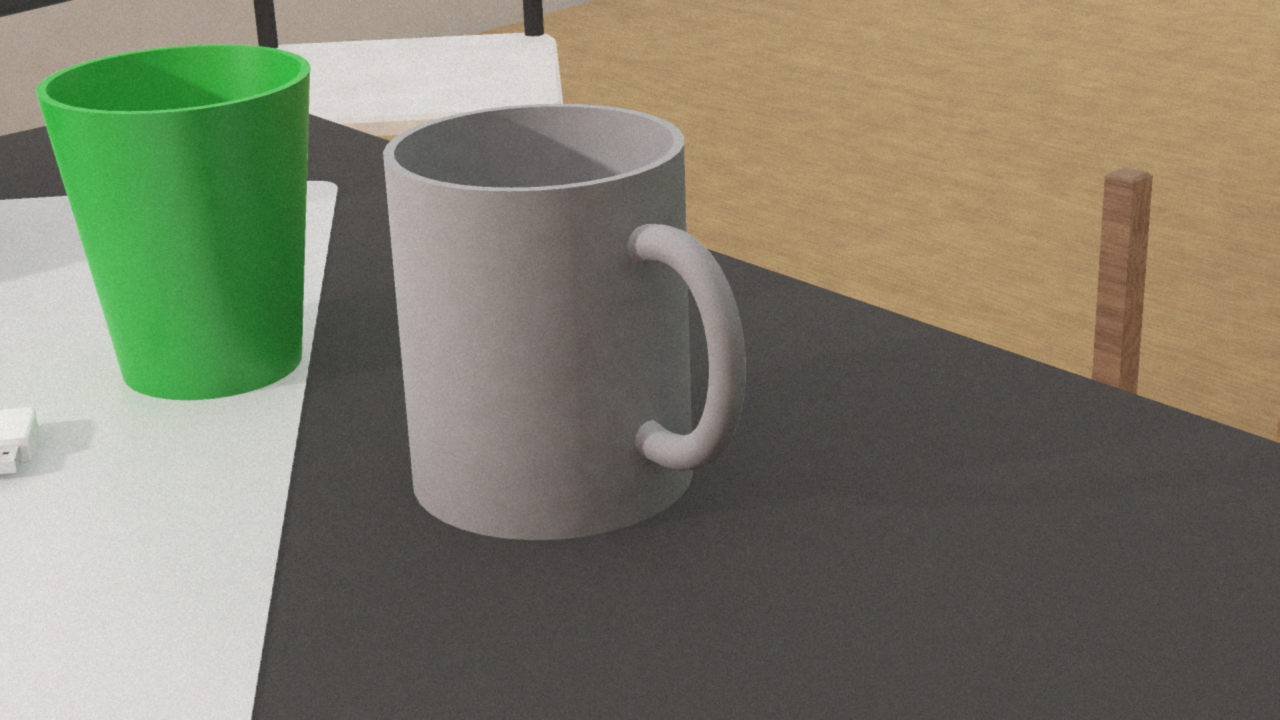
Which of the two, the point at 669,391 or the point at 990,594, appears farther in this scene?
the point at 669,391

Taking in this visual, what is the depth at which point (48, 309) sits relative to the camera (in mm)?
727

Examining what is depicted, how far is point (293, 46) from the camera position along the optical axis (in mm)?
2739

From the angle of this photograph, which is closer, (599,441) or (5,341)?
(599,441)

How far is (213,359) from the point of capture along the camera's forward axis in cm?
63.7

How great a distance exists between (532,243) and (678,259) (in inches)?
1.55

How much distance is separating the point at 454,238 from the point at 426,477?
0.081 metres

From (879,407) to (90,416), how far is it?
260 mm

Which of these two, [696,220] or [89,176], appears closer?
[89,176]

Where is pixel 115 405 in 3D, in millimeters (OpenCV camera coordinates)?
(-176, 15, 642)

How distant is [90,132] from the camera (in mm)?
599

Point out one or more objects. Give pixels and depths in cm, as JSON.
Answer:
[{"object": "cup", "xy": [190, 209], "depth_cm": 60.9}]

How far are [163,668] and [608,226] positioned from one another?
0.535ft

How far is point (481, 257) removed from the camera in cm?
51.5

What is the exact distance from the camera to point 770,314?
699mm

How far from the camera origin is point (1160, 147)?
369.1cm

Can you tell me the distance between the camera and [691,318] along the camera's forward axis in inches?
27.49

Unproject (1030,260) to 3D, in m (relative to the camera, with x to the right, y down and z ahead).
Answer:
(0.641, -0.163, 3.145)
